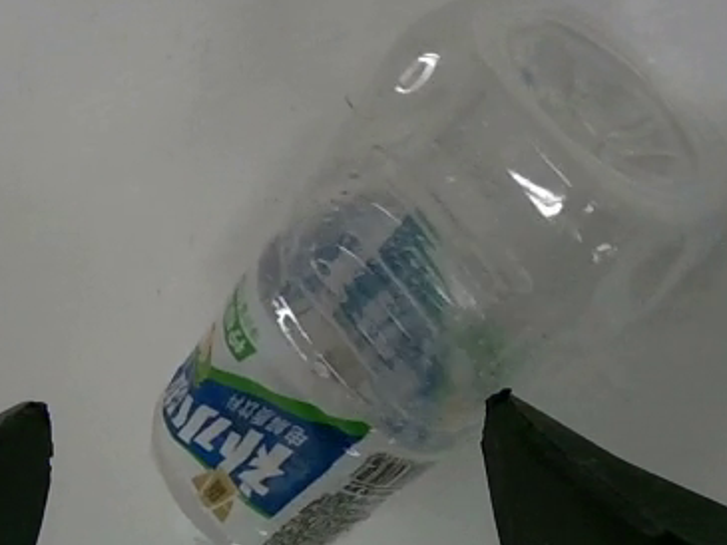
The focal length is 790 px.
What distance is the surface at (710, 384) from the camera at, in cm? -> 18 centimetres.
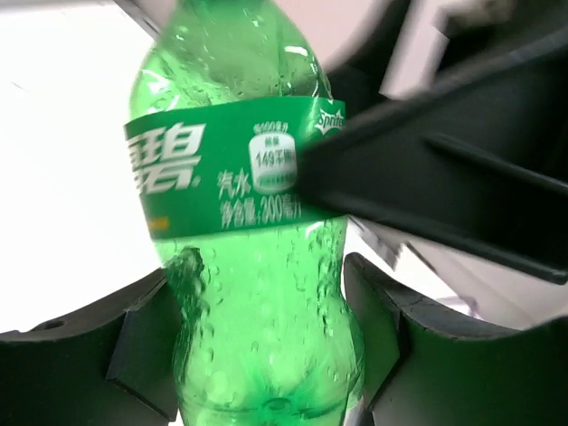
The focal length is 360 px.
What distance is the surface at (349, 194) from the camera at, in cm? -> 8 centimetres.
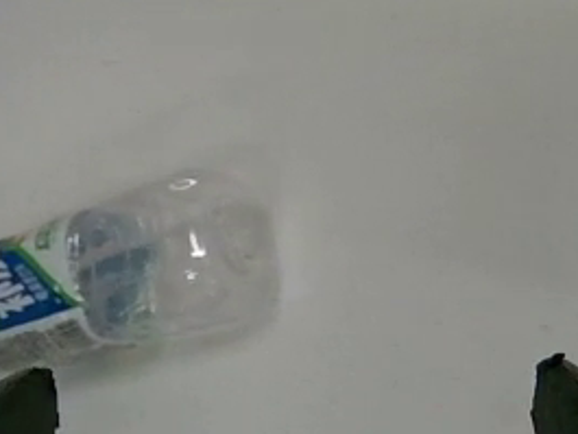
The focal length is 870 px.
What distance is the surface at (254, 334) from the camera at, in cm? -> 40 centimetres.
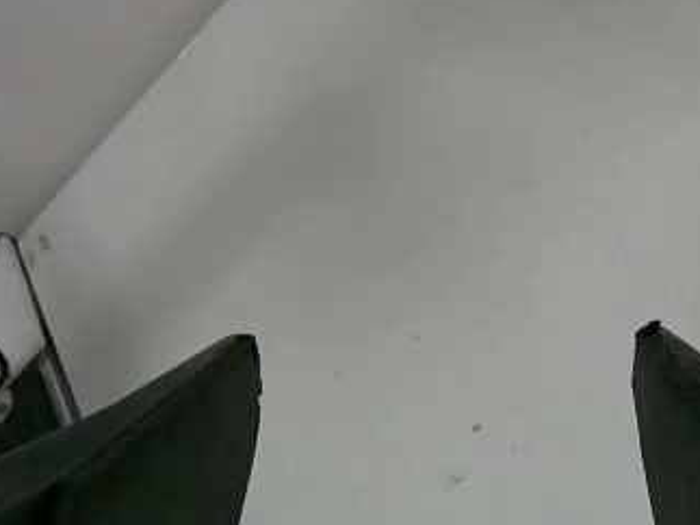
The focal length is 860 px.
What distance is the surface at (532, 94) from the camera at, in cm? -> 50 centimetres.
